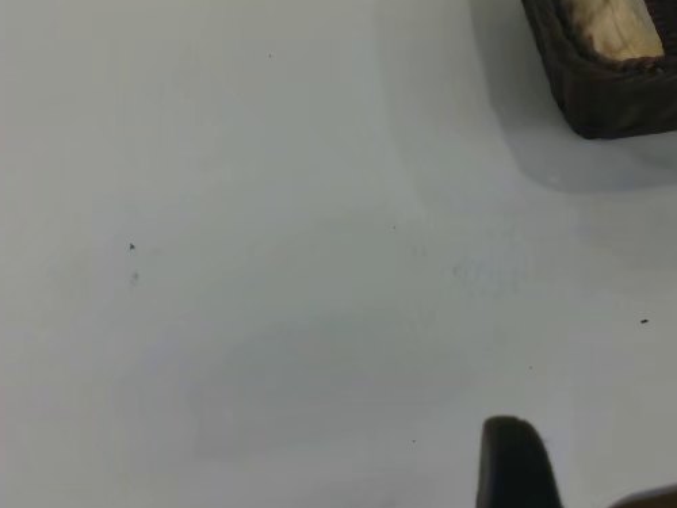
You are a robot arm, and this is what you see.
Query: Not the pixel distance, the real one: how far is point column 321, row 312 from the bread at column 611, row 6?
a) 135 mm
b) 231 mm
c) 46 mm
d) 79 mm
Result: b
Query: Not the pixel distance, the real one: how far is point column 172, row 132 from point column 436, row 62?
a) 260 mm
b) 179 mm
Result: b
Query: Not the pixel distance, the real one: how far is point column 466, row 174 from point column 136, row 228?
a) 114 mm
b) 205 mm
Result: b
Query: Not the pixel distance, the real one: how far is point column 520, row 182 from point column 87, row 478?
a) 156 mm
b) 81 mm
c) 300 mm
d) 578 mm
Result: c
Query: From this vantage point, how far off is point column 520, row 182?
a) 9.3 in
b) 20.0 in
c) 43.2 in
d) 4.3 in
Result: b
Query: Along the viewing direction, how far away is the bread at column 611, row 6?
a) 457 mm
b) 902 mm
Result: a
